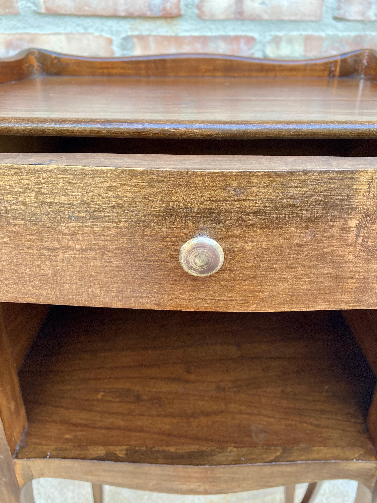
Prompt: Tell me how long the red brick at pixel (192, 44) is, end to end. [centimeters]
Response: 17.3 centimeters

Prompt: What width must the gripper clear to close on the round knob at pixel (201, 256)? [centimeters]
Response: 2.7 centimeters

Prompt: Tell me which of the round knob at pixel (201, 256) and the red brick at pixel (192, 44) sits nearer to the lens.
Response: The round knob

